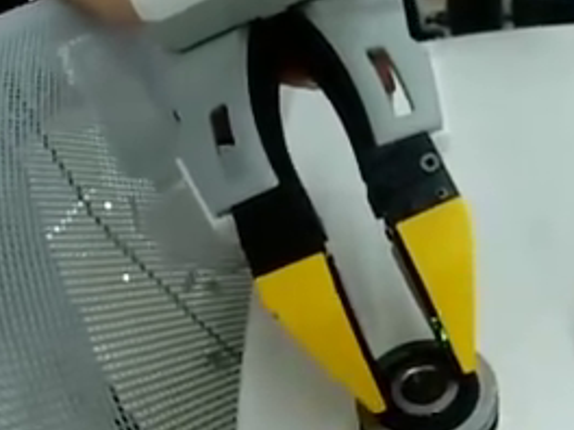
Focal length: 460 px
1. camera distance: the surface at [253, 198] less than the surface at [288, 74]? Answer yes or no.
yes
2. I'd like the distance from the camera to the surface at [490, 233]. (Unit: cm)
19.5 centimeters
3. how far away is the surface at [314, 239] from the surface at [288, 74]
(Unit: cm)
7.2 centimeters
